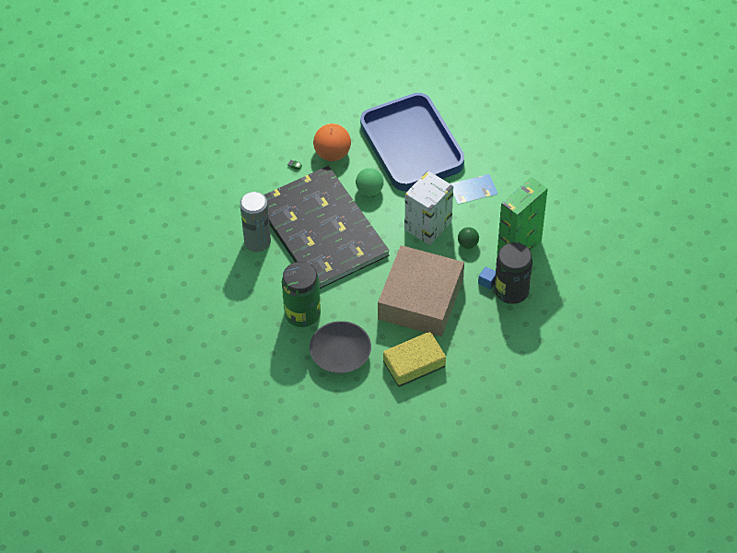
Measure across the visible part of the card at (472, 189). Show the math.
Physical size ≈ 8.6 cm
Endpoints: (453, 194), (493, 184)
Size in pixels = sqrt((493 - 453)^2 + (194 - 184)^2) = 41 px
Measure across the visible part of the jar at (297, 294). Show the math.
Physical size ≈ 6.7 cm
Endpoints: (283, 295), (319, 293)
Size in pixels = sqrt((319 - 283)^2 + (295 - 293)^2) = 36 px
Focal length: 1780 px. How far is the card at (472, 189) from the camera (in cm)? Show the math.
Distance = focal length * physical size / size in pixels = 1780 * 8.6 / 41 = 373.4 cm
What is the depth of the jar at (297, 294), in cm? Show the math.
Distance = focal length * physical size / size in pixels = 1780 * 6.7 / 36 = 331.3 cm
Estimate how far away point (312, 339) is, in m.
3.373
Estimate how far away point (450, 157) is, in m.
3.651
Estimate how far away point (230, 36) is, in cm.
385.3
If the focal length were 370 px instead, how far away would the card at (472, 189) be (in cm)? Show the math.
Distance = focal length * physical size / size in pixels = 370 * 8.6 / 41 = 77.6 cm
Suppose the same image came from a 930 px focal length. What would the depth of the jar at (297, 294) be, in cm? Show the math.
Distance = focal length * physical size / size in pixels = 930 * 6.7 / 36 = 173.1 cm
